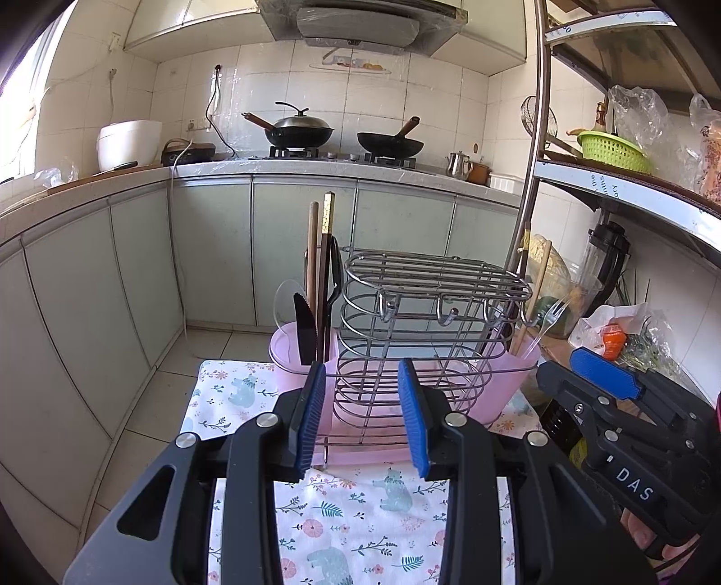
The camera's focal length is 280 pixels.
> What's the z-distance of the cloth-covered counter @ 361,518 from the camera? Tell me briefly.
It's about 22.3 cm away.
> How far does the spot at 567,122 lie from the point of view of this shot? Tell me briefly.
About 69.7 cm from the camera.
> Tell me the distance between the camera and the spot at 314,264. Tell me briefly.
23.4 cm, roughly.
